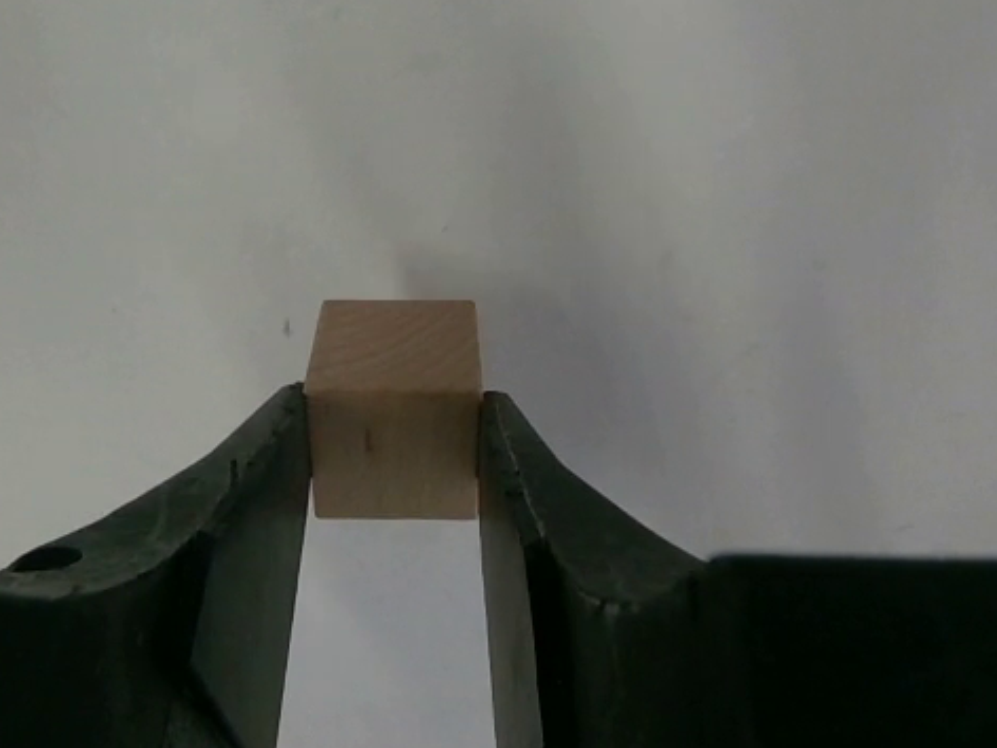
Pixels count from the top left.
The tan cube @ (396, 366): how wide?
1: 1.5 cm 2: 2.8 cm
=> 2
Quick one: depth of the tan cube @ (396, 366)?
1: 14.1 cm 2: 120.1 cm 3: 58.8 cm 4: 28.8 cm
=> 1
